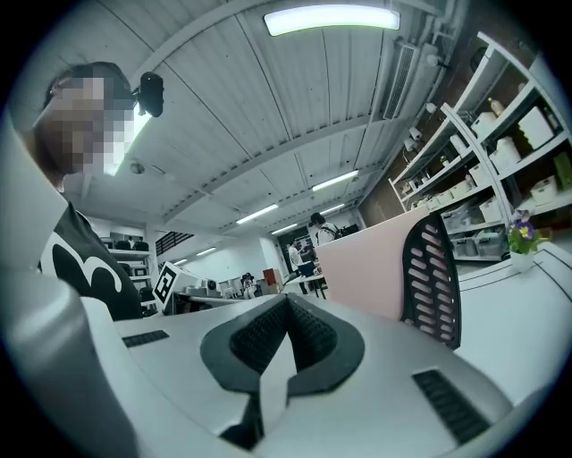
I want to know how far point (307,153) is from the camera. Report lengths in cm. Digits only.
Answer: 257
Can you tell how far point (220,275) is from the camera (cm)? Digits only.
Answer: 526
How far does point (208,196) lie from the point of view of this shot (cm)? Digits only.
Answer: 254
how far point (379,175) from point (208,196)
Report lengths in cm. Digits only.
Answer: 504
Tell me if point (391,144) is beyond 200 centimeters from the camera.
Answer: yes
